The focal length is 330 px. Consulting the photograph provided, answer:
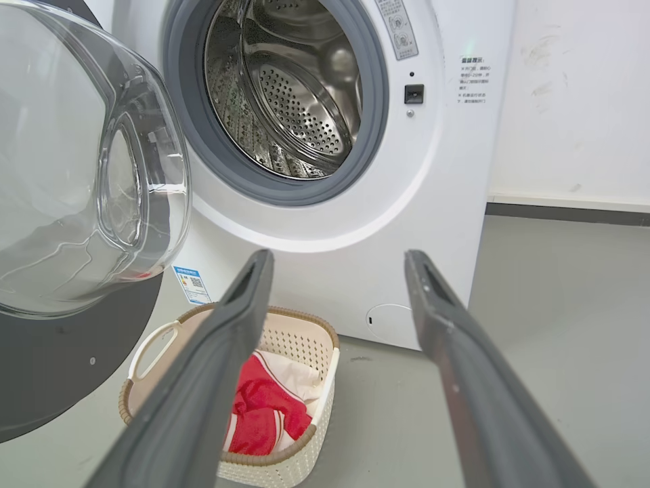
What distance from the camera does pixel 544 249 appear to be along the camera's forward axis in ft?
2.861

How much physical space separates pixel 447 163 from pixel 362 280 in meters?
0.244

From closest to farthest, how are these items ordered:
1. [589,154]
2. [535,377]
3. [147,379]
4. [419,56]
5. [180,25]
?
[419,56]
[180,25]
[147,379]
[535,377]
[589,154]

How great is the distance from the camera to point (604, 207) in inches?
35.18

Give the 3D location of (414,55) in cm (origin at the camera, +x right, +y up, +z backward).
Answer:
(10.1, 21.4, -37.3)

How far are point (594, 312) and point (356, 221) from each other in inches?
22.61

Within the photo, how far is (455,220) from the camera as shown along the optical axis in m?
0.449

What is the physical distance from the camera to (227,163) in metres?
0.570

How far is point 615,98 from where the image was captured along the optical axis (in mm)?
762

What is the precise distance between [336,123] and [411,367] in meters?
0.588

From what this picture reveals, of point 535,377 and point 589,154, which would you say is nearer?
point 535,377

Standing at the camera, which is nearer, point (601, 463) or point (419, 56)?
point (419, 56)

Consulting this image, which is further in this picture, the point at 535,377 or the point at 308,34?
the point at 308,34

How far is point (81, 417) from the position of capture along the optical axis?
0.626 metres

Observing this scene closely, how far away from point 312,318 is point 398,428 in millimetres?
229

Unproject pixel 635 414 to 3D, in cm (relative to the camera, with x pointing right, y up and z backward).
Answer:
(50.2, -27.6, -50.7)

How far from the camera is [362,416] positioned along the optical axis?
57.1 centimetres

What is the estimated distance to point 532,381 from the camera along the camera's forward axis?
22.41 inches

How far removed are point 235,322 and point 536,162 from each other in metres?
1.052

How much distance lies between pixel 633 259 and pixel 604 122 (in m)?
0.351

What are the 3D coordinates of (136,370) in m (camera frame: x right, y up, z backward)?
(-0.281, -0.188, -0.499)

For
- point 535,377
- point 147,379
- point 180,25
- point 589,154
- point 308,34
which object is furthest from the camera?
point 589,154

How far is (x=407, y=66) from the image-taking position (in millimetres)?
382
